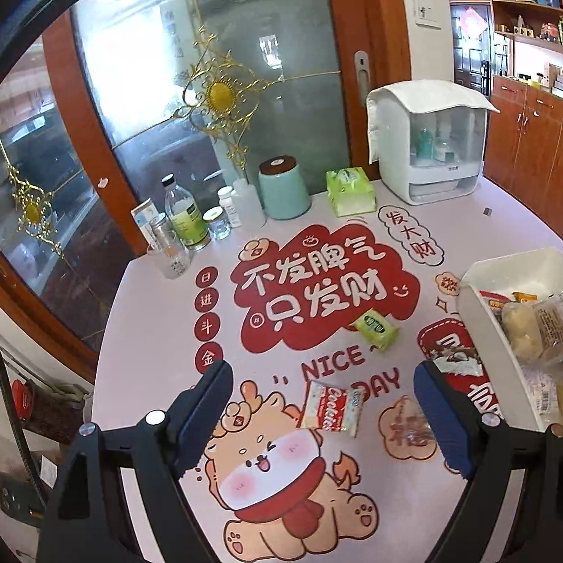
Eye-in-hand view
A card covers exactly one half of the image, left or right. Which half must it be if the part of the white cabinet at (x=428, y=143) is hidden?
right
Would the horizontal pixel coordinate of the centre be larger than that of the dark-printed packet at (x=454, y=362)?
no
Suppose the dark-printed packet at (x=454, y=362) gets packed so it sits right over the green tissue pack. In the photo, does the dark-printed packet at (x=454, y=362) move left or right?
left
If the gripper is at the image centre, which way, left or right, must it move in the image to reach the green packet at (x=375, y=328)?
right
